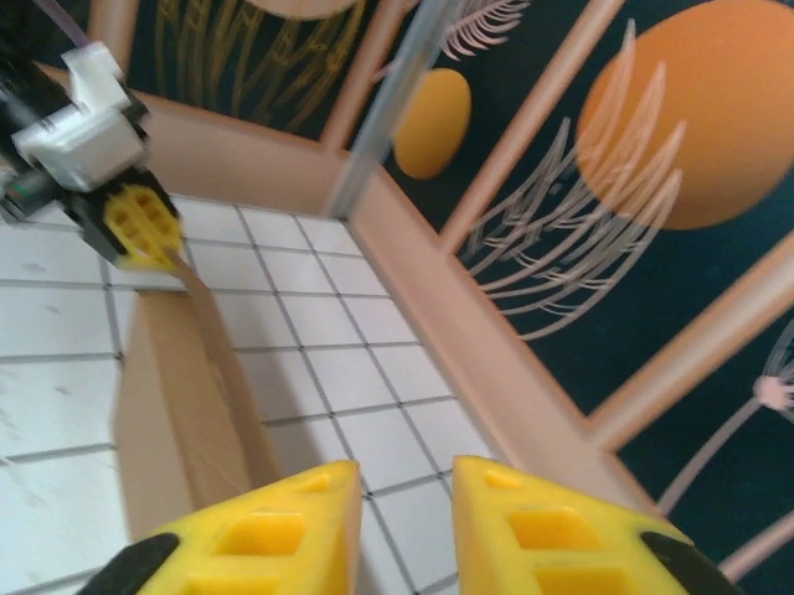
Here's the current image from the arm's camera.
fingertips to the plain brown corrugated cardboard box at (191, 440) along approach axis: 14.4 cm
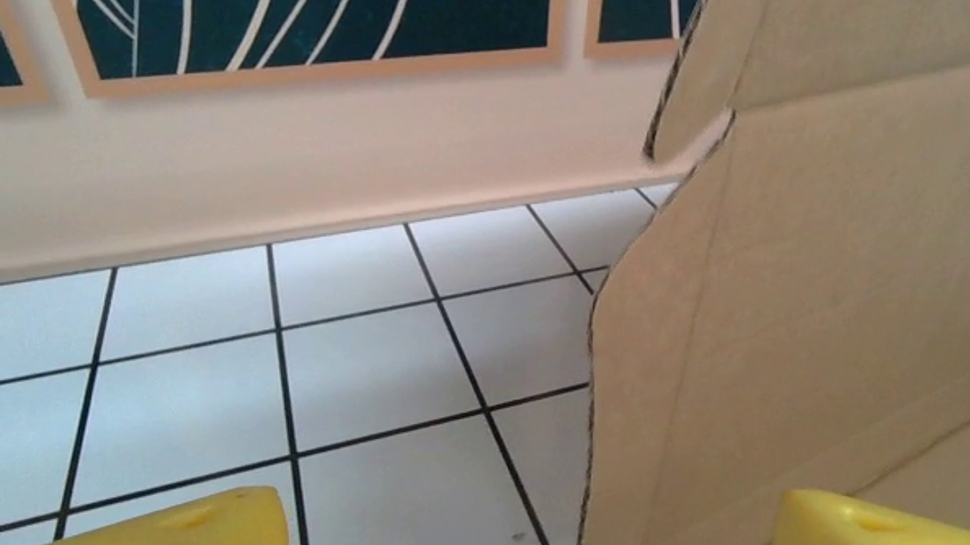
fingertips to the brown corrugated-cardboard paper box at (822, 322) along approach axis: 10.5 cm
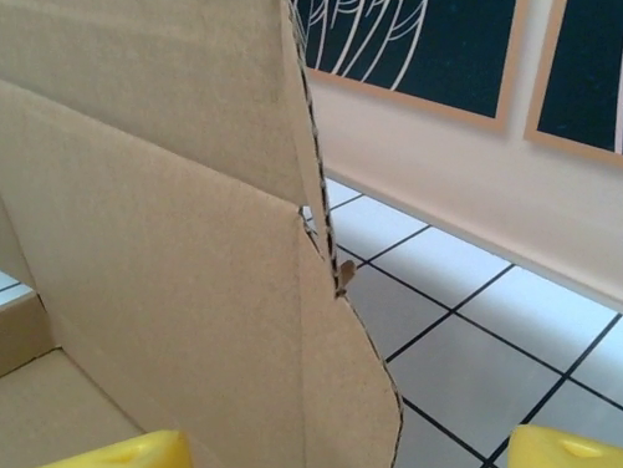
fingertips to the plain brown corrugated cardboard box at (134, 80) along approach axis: 7.8 cm
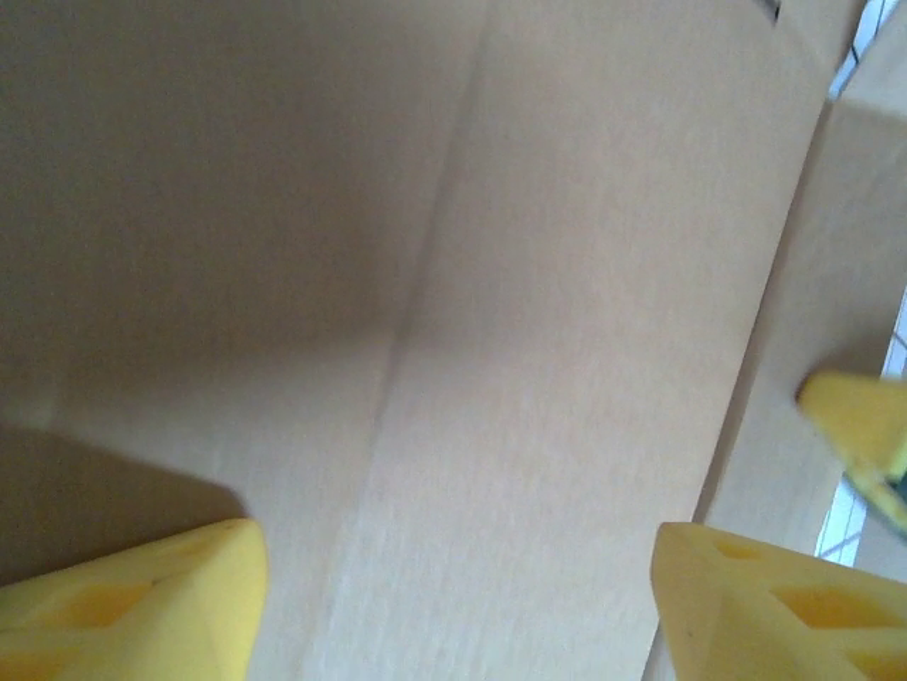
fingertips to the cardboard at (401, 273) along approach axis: 3.6 cm
